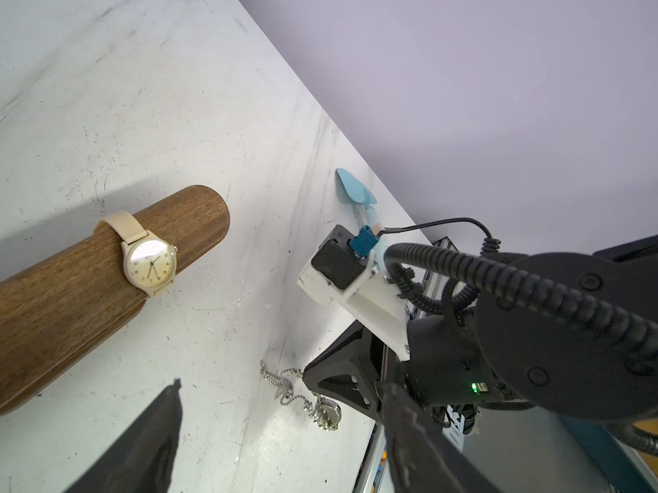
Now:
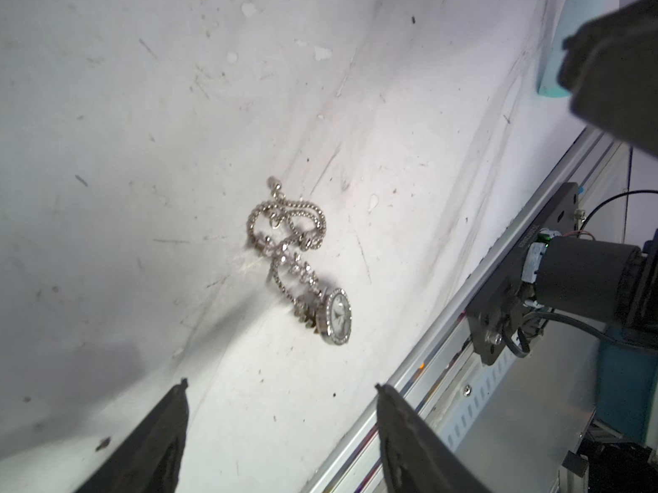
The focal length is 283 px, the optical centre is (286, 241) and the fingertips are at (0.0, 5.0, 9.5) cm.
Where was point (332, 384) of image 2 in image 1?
[322, 472]
